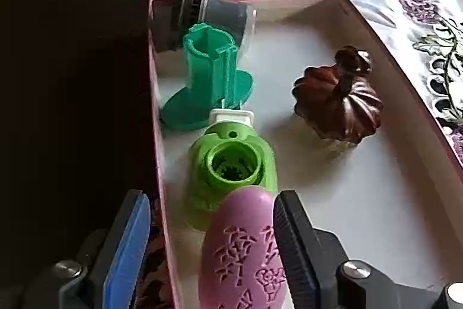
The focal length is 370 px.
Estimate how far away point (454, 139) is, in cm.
25.2
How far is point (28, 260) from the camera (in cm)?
18.2
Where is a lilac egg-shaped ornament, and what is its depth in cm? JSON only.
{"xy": [243, 286], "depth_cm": 14.1}
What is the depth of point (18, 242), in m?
0.19
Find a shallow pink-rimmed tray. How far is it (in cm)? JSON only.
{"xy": [398, 197], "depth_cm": 21.4}
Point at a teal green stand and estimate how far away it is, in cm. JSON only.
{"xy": [213, 80], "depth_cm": 23.1}
